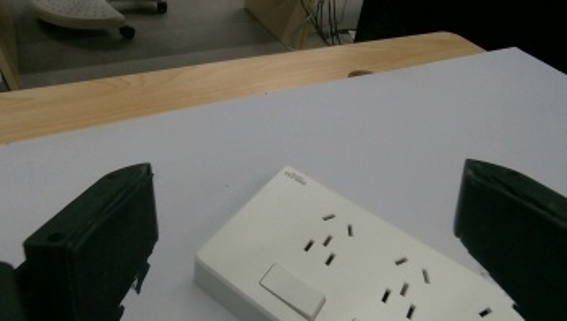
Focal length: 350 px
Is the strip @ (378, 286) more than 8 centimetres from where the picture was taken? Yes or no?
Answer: Yes
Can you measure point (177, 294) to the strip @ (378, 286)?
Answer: 10.2 centimetres
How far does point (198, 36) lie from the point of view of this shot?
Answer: 170.3 centimetres
